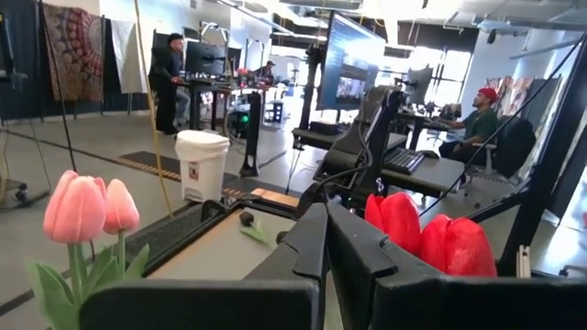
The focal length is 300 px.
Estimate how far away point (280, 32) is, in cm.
540.3
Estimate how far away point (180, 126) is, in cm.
460.2
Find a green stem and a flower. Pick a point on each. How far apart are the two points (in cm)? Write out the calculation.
Green stem: at (121, 233), depth ≈ 25.0 cm
Flower: at (74, 220), depth ≈ 19.2 cm
Difference in the image plane ≈ 2.2 cm
Depth difference = 25.0 - 19.2 = 5.8 cm
Straight-line distance = sqrt(difference in the image plane^2 + depth difference^2) = sqrt(2.2^2 + 5.8^2) = 6.2 cm
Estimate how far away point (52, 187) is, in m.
2.571
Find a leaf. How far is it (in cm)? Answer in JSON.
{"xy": [58, 311], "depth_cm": 20.5}
